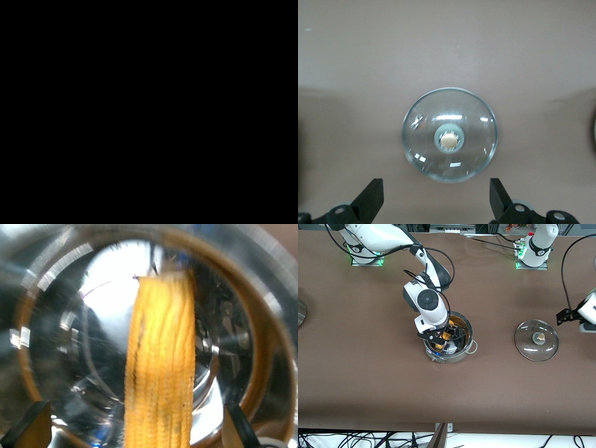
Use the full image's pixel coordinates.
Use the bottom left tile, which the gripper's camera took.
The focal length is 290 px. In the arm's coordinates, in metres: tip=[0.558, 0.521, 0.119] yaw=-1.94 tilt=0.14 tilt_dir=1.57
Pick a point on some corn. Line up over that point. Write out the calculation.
Corn: at (162, 378)
Where the gripper would land: (145, 395)
Offset right in the picture ≈ 0.011 m
Offset up in the picture ≈ 0.012 m
Picture right, in the arm's axes = (cos(yaw), sin(yaw)) = (cos(-1.94), sin(-1.94)) = (-0.361, -0.933)
Picture up, in the arm's axes = (-sin(yaw), cos(yaw)) = (0.933, -0.361)
Move = offset right * picture right + offset up * picture up = 0.011 * (-0.361, -0.933) + 0.012 * (0.933, -0.361) = (0.007, -0.015) m
Target = tip + move = (0.558, 0.521) + (0.007, -0.015) = (0.565, 0.506) m
Distance to move = sqrt(0.007^2 + (-0.015)^2) = 0.017 m
Already lined up (within 0.02 m)? 0.017 < 0.02, so yes
